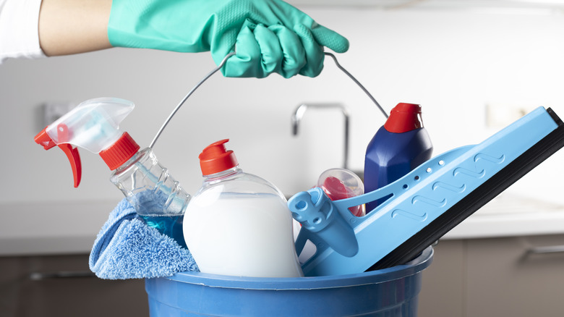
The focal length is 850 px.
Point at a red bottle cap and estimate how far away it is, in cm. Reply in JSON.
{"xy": [120, 151], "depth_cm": 82.0}
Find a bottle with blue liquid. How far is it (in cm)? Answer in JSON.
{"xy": [121, 161], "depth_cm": 82.2}
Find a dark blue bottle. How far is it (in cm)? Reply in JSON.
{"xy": [396, 149], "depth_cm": 86.5}
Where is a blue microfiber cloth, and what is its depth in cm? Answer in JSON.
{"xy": [135, 249], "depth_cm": 80.4}
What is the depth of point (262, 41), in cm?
86.0
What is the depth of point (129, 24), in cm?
96.2
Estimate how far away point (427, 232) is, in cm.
79.6
